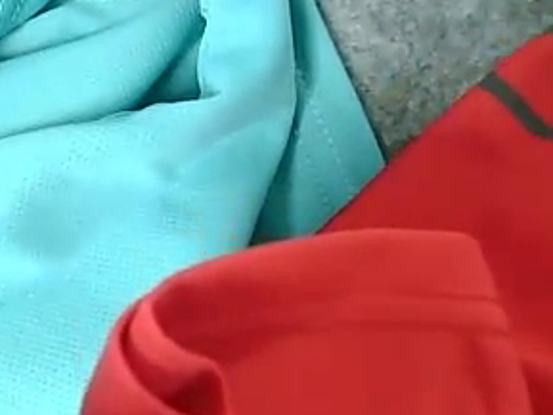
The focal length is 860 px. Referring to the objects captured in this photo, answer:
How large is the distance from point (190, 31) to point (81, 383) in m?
0.08

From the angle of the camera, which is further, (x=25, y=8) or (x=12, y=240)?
(x=25, y=8)

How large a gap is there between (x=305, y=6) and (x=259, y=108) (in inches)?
1.26

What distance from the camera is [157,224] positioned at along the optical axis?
0.627 feet

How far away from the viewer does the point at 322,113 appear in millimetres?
209

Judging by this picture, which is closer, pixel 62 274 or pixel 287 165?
pixel 62 274

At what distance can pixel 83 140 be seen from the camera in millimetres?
181

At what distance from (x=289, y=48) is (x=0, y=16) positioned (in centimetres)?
6.6

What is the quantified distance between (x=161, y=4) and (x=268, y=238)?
59 millimetres

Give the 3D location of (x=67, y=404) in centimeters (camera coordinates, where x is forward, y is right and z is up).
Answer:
(17.5, -4.3, -4.1)

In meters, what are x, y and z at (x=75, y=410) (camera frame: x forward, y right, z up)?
(0.175, -0.042, -0.042)

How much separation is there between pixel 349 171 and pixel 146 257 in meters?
0.05

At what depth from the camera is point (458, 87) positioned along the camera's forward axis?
0.21 metres

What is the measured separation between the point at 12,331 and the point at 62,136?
4.4cm

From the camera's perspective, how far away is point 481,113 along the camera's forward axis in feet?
0.62

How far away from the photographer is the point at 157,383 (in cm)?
11.9

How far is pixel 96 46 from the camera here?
0.649ft

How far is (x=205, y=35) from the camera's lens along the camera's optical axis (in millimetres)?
193

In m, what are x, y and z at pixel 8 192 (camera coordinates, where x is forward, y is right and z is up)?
(0.179, -0.057, 0.004)

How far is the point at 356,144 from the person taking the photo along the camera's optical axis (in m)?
0.21
